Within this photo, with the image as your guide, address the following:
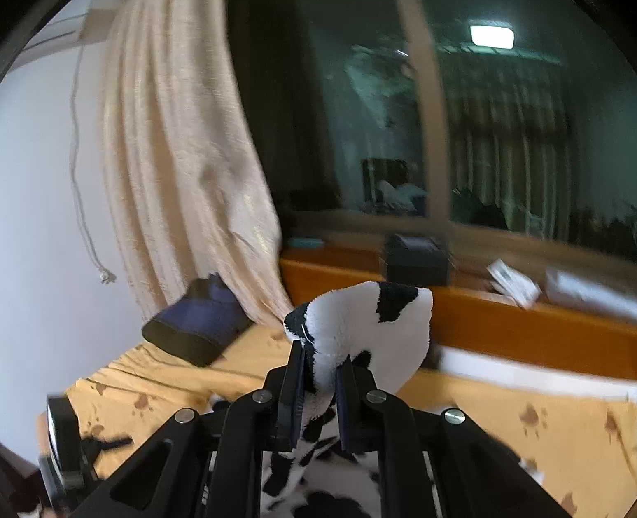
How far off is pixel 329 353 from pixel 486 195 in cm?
43.2

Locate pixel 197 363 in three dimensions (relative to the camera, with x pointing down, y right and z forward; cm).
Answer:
(20.8, -24.9, 44.6)

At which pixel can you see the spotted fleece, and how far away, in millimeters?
[370,329], 114 millimeters

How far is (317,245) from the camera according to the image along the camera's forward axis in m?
0.548

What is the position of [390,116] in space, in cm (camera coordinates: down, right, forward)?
(-28.7, 14.1, 43.8)

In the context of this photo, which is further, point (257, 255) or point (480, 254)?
point (257, 255)

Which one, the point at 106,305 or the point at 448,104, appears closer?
the point at 448,104

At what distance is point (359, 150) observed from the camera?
0.516 m

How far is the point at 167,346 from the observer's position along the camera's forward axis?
47.8cm

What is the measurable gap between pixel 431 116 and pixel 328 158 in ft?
0.912

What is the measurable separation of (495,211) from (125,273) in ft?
4.355

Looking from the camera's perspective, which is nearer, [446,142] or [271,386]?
[271,386]

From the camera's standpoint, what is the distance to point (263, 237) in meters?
0.514

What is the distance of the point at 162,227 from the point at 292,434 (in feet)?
2.498

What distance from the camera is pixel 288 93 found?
55.6cm

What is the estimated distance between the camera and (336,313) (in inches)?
3.98

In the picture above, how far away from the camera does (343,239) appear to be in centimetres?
53.2

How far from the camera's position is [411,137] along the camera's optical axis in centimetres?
42.6
